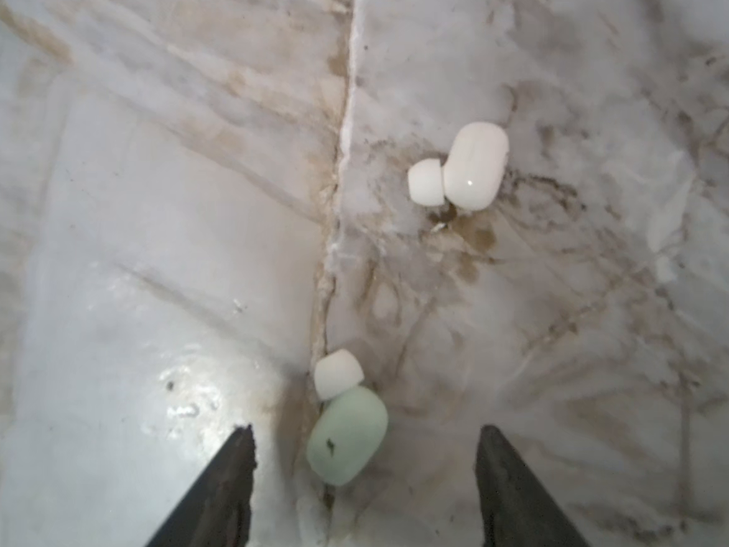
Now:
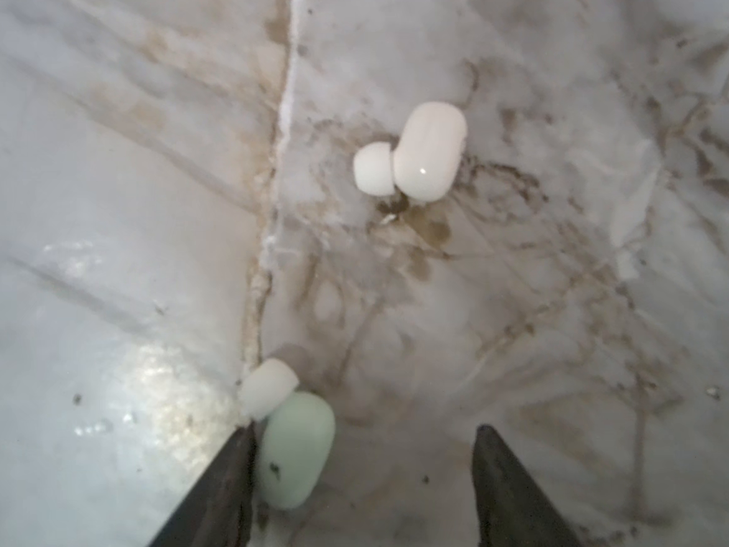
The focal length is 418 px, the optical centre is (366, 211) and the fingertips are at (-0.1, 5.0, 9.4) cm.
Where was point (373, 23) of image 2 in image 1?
[421, 55]
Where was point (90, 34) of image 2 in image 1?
[182, 75]
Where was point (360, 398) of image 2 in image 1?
[416, 390]
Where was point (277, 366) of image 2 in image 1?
[344, 357]
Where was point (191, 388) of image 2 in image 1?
[266, 377]
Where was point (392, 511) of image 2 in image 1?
[447, 496]
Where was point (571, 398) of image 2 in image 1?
[615, 394]
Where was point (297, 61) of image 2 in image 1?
[355, 91]
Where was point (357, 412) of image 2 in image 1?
[413, 403]
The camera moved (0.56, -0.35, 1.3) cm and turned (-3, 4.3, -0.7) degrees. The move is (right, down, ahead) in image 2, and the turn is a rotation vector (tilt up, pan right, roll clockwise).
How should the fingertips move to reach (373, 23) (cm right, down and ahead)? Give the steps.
In image 1: (421, 55)
Lens distortion: small
Corrected for the turn = (421, 55) rotated by (3, -4.3, 0.7) degrees = (392, 31)
Shift in x = 392 - 373 = 19 px
Pixels from centre = 392 - 366 = 26 px
Depth = (focal length * move right - pixels from centre * move ahead) / shift = (418 * 0.56 - 26 * 1.3) / 19 = (234.08 - 33.8) / 19 = 200.28 / 19 = 10.5 cm
Right of the camera: about 0.2 cm
Down from the camera: about -4.4 cm
Offset = (right, down, depth) - fingertips = (0.2, -4.4, 10.5) - (-0.1, 5.0, 9.4) = (0.3, -9.4, 1.1) cm
Between the fingers? no
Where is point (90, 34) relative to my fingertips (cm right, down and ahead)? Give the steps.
In image 1: (182, 75)
Lens distortion: small
Corrected for the turn = (182, 75) rotated by (3, -4.3, 0.7) degrees = (141, 42)
Shift in x = 141 - 90 = 51 px
Pixels from centre = 141 - 366 = -225 px
Depth = (focal length * move right - pixels from centre * move ahead) / shift = (418 * 0.56 - (-225) * 1.3) / 51 = (234.08 - (-292.5)) / 51 = 526.58 / 51 = 10.3 cm
Right of the camera: about -6.8 cm
Down from the camera: about -4.1 cm
Offset = (right, down, depth) - fingertips = (-6.8, -4.1, 10.3) - (-0.1, 5.0, 9.4) = (-6.7, -9.1, 0.9) cm
Between the fingers? no
